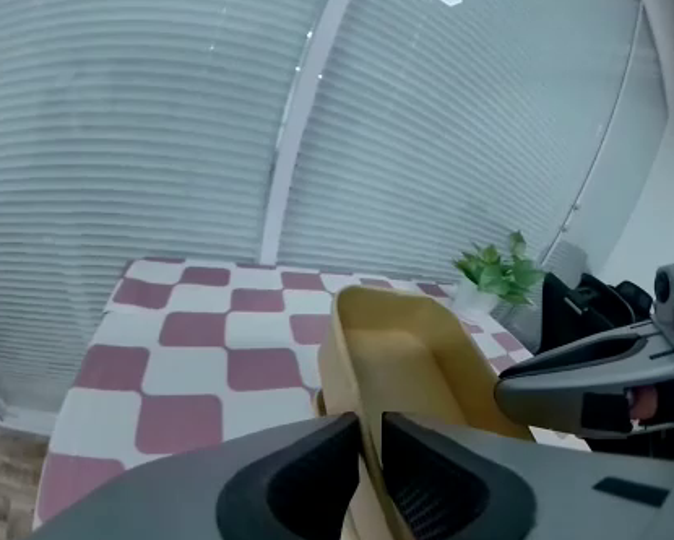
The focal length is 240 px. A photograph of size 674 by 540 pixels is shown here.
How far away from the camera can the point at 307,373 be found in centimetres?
28.7

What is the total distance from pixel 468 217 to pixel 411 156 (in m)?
0.257

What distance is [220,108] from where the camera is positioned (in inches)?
14.32

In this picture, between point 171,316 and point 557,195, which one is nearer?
point 171,316

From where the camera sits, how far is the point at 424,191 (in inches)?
21.70

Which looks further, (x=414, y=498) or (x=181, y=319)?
(x=181, y=319)

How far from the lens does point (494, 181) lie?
1.929 feet

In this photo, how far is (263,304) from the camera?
1.264ft

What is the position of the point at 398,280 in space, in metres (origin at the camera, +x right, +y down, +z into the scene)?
(0.155, 0.026, 0.602)

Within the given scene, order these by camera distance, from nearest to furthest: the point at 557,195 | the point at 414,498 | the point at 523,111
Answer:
the point at 414,498
the point at 523,111
the point at 557,195

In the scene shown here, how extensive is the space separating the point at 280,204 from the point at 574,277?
1.602m

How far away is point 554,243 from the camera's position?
81.5 cm

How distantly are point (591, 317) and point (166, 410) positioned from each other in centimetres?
100.5

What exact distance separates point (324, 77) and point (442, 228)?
451 millimetres

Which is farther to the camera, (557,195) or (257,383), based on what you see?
(557,195)

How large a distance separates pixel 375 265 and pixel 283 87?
0.435 m

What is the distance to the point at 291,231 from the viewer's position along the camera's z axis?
0.515 m

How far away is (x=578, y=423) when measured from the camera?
0.068 m

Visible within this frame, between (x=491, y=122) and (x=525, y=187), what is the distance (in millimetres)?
272

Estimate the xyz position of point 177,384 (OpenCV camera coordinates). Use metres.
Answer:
(-0.172, 0.117, 0.224)

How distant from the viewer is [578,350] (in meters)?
0.104

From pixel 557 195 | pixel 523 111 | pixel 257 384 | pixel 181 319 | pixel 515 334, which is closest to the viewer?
pixel 257 384

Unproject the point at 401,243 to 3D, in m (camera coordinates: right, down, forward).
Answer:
(0.163, -0.070, 0.605)
